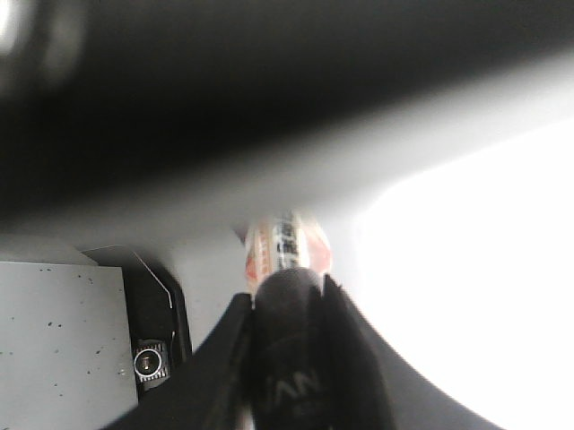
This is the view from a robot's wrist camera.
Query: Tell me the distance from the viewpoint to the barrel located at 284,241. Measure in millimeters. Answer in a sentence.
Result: In camera coordinates, the barrel located at 284,241 has a depth of 153 mm.
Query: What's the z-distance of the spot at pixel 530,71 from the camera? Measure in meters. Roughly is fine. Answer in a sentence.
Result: Along the camera's viewing axis, the spot at pixel 530,71 is 0.19 m out.
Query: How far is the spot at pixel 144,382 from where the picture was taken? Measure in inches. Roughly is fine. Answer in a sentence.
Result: From the lens, the spot at pixel 144,382 is about 33 in away.
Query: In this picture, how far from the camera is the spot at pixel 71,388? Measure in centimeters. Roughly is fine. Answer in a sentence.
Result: From the viewpoint of this photo, the spot at pixel 71,388 is 64 cm away.
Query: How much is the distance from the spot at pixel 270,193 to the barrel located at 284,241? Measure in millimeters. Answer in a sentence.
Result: The distance of the spot at pixel 270,193 from the barrel located at 284,241 is about 43 mm.
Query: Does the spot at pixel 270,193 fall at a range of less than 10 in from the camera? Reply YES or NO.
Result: YES
